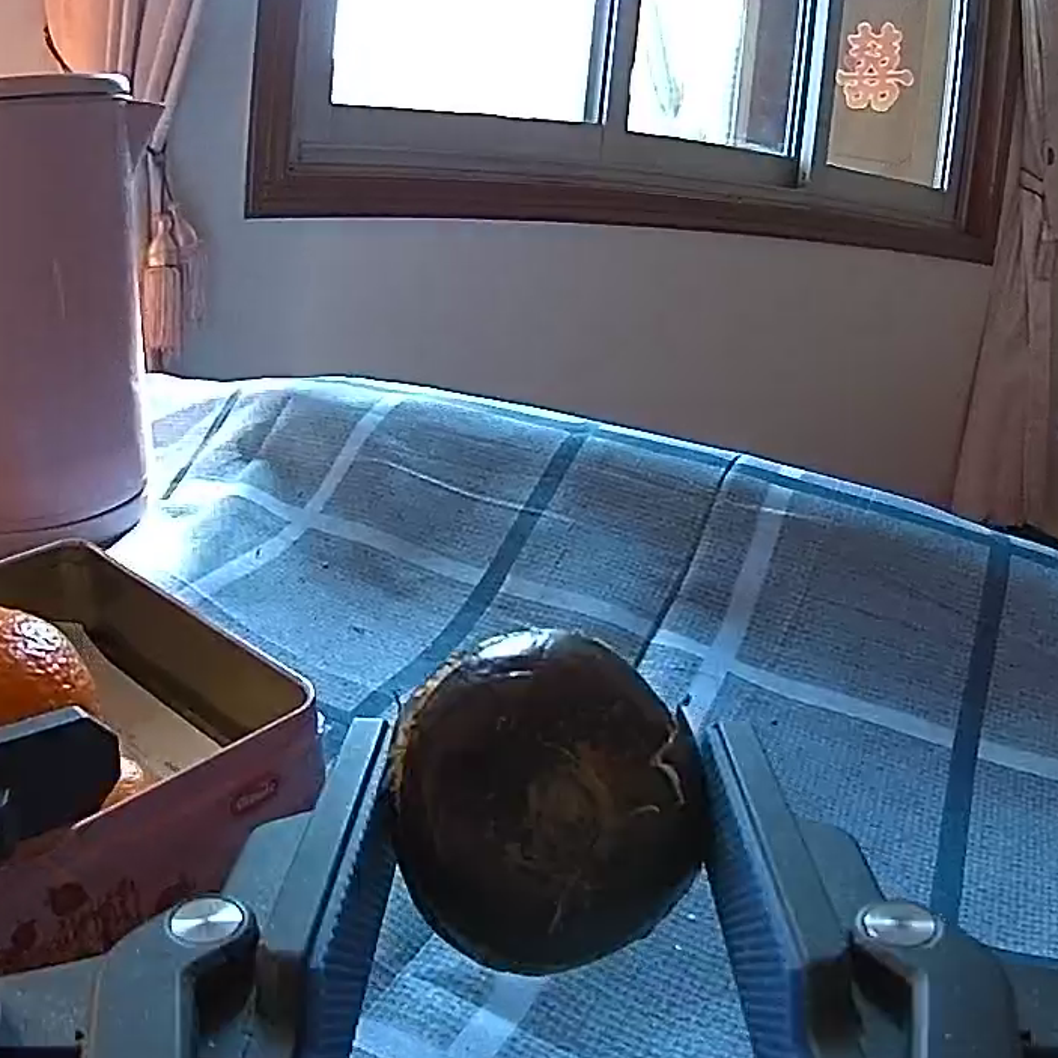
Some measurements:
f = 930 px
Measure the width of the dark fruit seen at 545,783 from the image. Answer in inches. 1.5 inches
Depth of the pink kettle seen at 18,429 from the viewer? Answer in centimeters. 38.8 centimeters
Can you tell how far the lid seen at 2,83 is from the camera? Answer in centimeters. 32.7 centimeters
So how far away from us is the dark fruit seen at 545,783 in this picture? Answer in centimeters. 10.2 centimeters
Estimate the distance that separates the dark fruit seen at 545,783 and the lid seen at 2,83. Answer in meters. 0.394 meters
